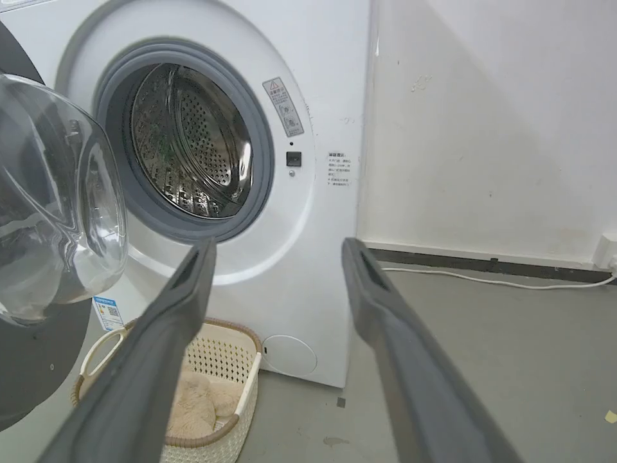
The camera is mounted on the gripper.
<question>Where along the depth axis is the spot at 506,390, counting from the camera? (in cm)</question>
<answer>69.2 cm</answer>
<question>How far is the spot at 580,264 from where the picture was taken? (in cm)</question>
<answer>98.9 cm</answer>
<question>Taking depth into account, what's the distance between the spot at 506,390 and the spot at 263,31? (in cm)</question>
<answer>80.2 cm</answer>
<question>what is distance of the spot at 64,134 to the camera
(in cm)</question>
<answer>32.8 cm</answer>
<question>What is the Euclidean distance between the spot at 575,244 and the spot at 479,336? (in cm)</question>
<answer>44.0 cm</answer>
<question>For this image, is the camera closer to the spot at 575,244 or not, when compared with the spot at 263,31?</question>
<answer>No</answer>
